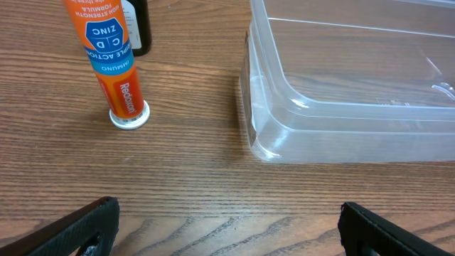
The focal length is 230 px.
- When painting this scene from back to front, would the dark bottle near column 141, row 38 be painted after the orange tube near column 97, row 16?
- no
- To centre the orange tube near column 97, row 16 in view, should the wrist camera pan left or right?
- left
